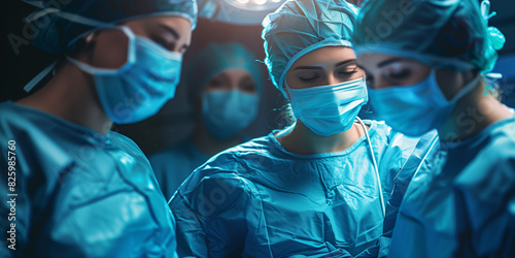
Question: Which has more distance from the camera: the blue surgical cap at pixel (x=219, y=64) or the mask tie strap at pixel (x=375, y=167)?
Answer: blue surgical cap

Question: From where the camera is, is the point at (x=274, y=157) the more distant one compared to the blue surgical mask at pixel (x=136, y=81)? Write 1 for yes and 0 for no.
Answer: 1

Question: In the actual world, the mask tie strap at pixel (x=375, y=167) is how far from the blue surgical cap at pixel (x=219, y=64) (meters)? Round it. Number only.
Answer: 0.63

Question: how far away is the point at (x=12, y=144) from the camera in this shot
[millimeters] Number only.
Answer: 1035

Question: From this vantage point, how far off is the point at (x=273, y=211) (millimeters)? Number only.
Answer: 1398

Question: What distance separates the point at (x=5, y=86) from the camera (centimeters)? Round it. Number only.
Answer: 116

